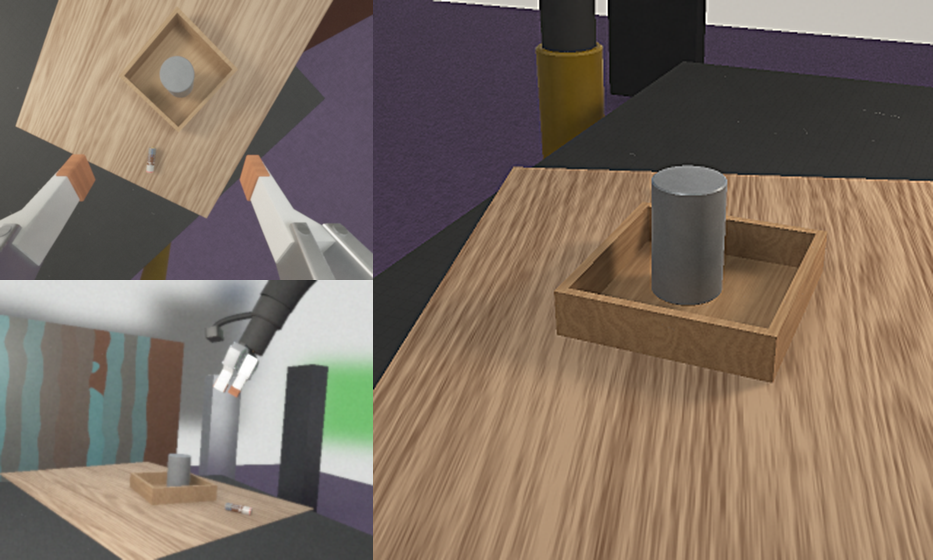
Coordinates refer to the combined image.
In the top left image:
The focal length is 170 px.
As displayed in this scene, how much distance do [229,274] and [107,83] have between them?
1.624 metres

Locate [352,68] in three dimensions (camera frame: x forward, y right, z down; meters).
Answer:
(1.078, 1.069, -0.463)

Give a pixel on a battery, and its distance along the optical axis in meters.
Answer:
[150, 159], 0.329 meters

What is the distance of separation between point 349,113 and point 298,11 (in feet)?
3.992

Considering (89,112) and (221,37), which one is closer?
(221,37)

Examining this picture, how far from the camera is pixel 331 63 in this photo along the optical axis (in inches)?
42.37

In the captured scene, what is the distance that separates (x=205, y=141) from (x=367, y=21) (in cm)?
148.1

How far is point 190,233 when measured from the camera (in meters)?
1.282

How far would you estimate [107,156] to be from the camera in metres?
0.345

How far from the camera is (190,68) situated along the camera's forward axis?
23.5cm

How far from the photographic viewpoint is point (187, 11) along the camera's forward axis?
0.301m

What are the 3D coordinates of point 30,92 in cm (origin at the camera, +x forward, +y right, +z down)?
(32.8, -30.5, -9.2)

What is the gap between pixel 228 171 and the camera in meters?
0.344

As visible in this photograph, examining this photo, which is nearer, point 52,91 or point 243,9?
point 243,9

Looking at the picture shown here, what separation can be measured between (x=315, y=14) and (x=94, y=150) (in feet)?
1.588

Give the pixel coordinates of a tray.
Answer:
(186,45)

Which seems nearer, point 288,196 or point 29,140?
point 29,140

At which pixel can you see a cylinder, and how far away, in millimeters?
[178, 76], 237 millimeters

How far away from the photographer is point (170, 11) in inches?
11.85

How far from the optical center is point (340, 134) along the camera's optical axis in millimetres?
1144
